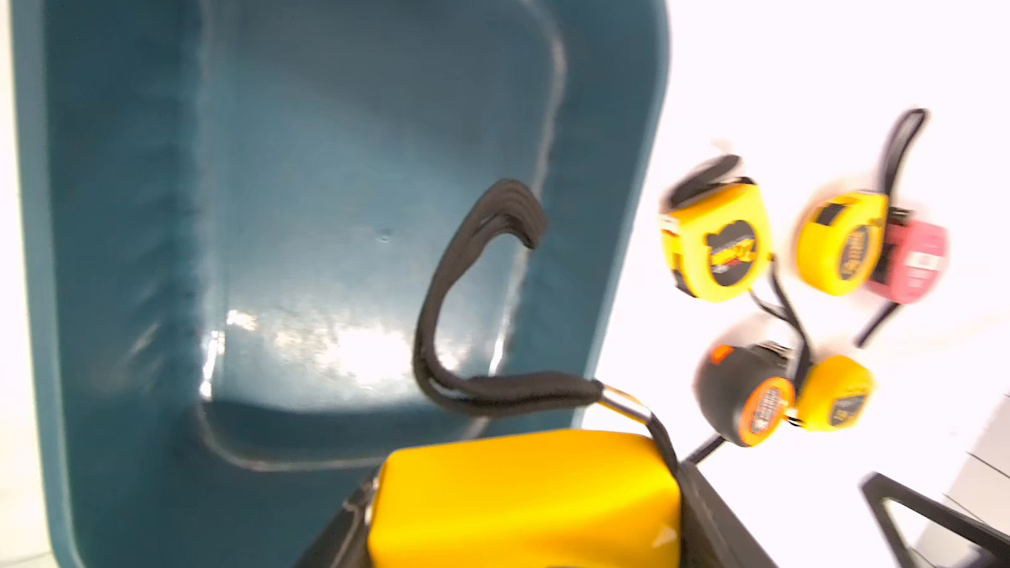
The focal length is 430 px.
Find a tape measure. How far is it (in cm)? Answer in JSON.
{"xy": [712, 211], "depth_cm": 22.4}
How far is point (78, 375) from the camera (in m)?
0.113
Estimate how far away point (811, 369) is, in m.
0.324
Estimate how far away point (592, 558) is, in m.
0.075
